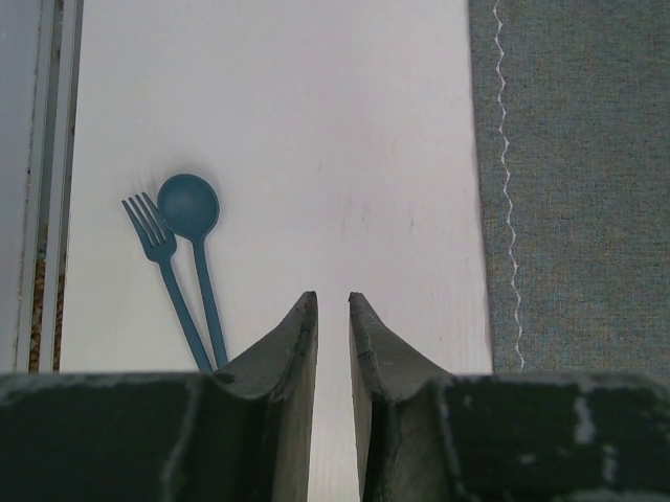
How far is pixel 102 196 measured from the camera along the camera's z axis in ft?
0.97

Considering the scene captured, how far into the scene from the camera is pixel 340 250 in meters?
0.29

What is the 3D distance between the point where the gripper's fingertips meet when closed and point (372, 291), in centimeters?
14.4

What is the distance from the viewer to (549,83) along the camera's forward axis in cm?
30.1

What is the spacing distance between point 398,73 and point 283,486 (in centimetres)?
29.5

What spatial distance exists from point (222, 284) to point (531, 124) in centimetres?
25.4

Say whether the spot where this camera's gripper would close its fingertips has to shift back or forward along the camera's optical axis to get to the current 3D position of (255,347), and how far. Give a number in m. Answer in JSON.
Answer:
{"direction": "back", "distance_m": 0.055}

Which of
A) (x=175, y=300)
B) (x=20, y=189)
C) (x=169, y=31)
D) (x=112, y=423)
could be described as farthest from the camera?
(x=20, y=189)

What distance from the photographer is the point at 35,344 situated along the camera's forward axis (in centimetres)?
33.4

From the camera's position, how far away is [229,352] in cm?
28.8

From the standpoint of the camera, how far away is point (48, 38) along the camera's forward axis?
13.82 inches

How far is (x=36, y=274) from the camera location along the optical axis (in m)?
0.34

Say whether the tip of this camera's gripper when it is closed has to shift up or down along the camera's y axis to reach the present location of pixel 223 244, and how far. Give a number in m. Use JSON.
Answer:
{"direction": "up", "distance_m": 0.024}

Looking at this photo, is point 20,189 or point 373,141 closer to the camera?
point 373,141

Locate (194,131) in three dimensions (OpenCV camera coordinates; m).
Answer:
(-0.106, -0.089, 0.300)

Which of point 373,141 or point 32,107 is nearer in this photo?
point 373,141

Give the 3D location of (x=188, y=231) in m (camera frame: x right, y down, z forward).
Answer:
(-0.104, -0.014, 0.283)

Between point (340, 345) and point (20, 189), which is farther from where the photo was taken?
point (20, 189)

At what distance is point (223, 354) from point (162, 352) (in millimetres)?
44

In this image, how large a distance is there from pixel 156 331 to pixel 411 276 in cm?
18.6

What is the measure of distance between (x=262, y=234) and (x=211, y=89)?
116 millimetres

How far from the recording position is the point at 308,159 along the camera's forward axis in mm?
298

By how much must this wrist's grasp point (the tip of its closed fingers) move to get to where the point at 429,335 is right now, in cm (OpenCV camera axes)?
(6.7, 4.0, 13.9)

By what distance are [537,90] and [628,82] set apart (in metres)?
0.07

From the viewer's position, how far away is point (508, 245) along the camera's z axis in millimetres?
292

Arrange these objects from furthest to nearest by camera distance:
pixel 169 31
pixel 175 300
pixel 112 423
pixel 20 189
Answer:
pixel 20 189, pixel 169 31, pixel 175 300, pixel 112 423

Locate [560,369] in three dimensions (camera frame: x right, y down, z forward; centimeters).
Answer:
(15.7, 8.3, 28.5)
